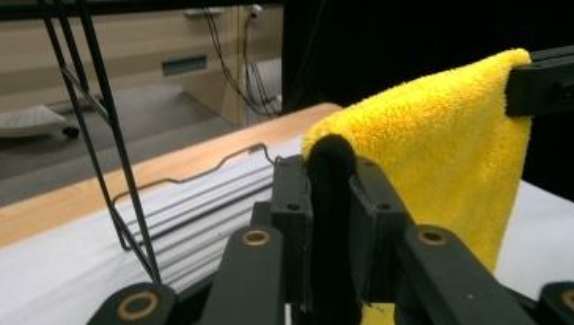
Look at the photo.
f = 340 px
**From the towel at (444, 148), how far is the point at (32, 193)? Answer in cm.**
around 156.1 cm

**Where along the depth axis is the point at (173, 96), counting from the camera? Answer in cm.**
around 210.4 cm

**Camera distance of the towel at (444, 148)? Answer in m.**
around 0.135 m

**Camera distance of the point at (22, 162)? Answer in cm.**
around 145.3 cm

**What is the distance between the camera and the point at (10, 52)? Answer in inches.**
around 43.0 in

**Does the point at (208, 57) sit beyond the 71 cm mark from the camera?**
yes

